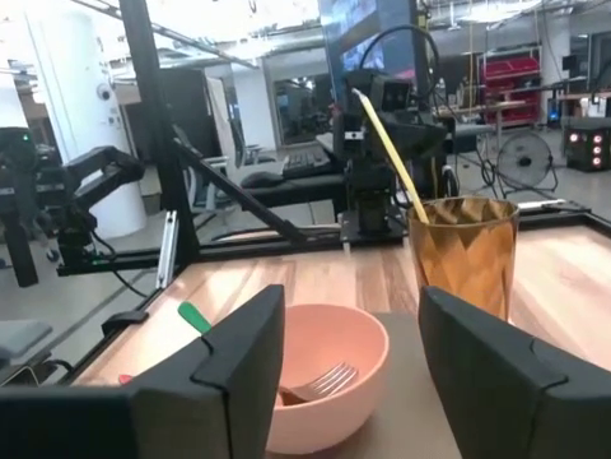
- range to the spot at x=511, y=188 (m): 4.021
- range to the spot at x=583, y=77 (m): 4.607
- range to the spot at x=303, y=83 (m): 4.974
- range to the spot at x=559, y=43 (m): 4.631
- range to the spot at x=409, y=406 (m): 0.346
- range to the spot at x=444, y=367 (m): 0.089
